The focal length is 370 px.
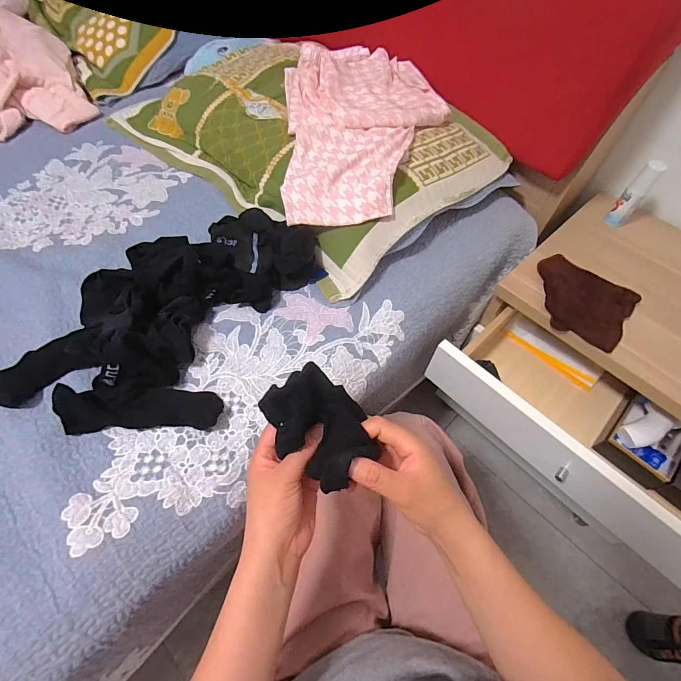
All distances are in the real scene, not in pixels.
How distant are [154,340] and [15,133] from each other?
0.704 metres

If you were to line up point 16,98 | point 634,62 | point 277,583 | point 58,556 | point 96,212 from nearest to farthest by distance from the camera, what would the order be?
point 277,583 → point 58,556 → point 634,62 → point 96,212 → point 16,98

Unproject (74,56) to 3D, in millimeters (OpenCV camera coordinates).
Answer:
(-642, -684, 880)

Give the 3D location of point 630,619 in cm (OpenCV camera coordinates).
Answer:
(66.2, 63.8, 83.5)

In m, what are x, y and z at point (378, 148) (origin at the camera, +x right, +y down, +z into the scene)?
(0.059, -0.299, 0.567)

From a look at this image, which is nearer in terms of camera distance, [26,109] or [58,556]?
[58,556]

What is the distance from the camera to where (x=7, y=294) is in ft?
1.820

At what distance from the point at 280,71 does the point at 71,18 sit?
628 millimetres

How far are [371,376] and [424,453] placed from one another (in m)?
0.225

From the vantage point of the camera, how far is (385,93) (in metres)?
0.671

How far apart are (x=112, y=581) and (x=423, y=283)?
0.542m

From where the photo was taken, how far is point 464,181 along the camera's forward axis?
617 millimetres

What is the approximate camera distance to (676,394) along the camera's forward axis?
536 mm

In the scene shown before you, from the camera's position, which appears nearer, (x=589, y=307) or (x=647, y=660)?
(x=589, y=307)

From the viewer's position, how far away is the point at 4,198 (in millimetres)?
670

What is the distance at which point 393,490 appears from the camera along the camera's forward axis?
0.950ft

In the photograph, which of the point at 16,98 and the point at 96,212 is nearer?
the point at 96,212

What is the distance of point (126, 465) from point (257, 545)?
228 mm

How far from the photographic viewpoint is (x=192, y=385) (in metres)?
0.488

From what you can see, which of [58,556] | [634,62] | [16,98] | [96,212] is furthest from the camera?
[16,98]

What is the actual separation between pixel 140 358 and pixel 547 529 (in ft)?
3.288

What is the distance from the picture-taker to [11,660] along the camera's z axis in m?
0.342

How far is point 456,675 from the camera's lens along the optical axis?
1.098 feet
